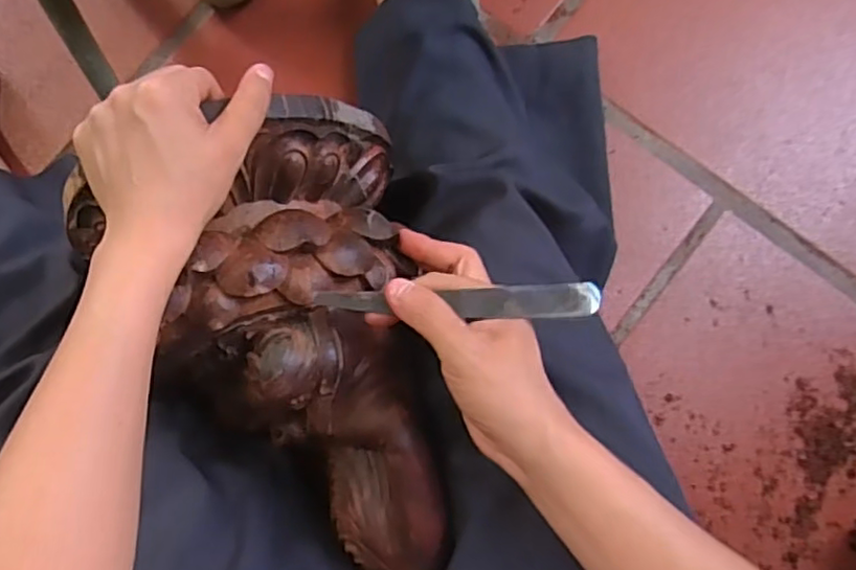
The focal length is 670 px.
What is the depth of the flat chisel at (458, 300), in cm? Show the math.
Endpoints: (316, 305), (602, 298)
Real size: about 15.6 cm
Apparent size = sqrt((602 - 316)^2 + (305 - 298)^2) = 286 px
Depth = focal length * real size / apparent size = 670 * 15.6 / 286 = 36.5 cm
